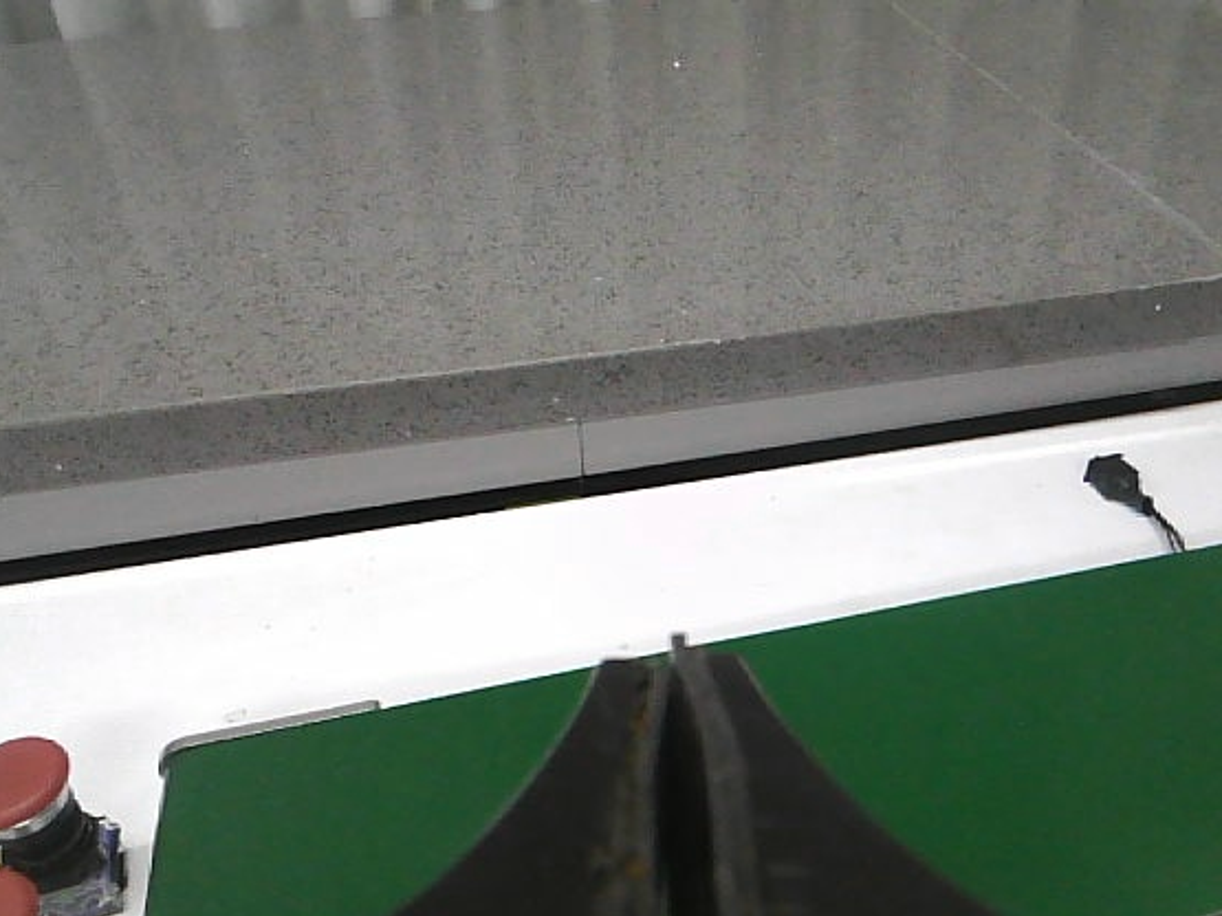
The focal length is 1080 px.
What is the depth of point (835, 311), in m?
0.591
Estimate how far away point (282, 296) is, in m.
0.609
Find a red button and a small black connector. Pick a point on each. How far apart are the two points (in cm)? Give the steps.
Red button: at (16, 780), depth ≈ 38.5 cm
Small black connector: at (1113, 474), depth ≈ 61.2 cm
Offset across the image ≈ 49.2 cm
Depth offset = 61.2 - 38.5 = 22.7 cm
Total distance = sqrt(offset across the image^2 + depth offset^2) = sqrt(49.2^2 + 22.7^2) = 54.2 cm
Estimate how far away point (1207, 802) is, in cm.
37.4
